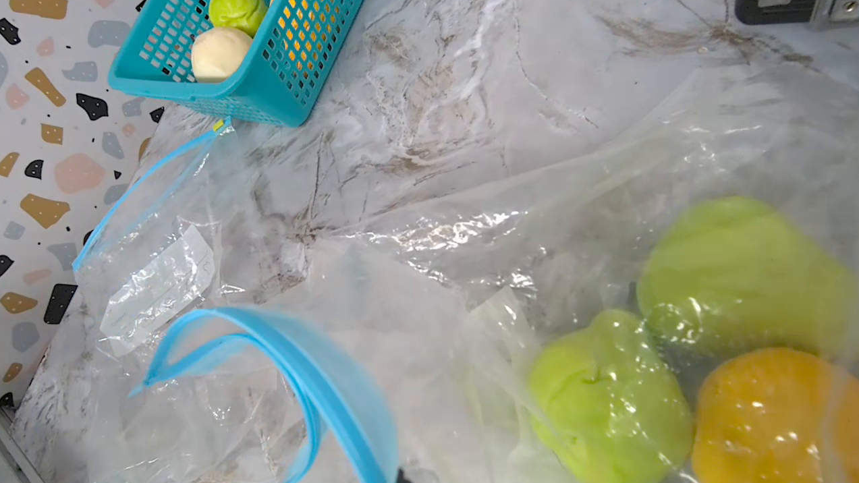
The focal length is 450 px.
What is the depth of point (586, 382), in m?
0.231
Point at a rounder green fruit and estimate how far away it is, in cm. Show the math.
Location: (608, 402)
Opposite edges: (548, 447), (672, 371)
Span in the image = √((672 − 548)² + (447 − 371)²) = 145 px
Actual span ≈ 6.9 cm
Depth = focal length × actual span ÷ span in the image = 450 × 6.9 ÷ 145 = 21.4 cm
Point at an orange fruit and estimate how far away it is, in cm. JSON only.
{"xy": [802, 448], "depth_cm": 17.4}
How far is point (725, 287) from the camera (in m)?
0.220
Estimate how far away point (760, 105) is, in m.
0.268
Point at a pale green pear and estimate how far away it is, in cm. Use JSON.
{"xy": [747, 279], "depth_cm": 21.5}
